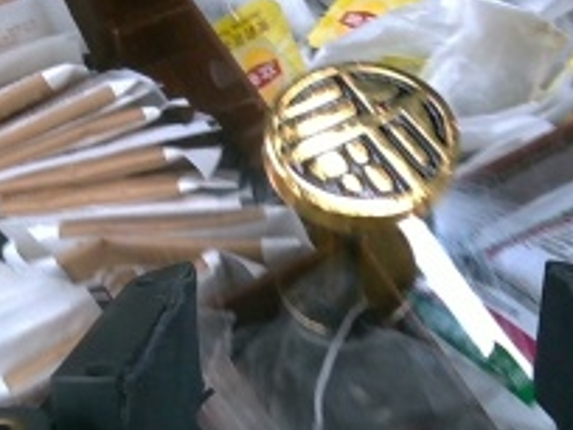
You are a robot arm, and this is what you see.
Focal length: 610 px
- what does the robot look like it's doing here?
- probably reaching for something in the clutter
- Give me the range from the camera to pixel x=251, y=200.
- roughly 0.146 m
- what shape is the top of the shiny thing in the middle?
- it's round, like a thick disc.
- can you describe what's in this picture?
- a shiny gold object with a black-filled raised design on its top stands out in the middle of a cluttered pile. there are lots of brown sticks in white wrappers on the left, with yellow packets and crumpled clear plastic behind. dark gripper fingers show at the bottom left and right edge.
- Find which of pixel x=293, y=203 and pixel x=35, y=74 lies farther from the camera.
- pixel x=35, y=74
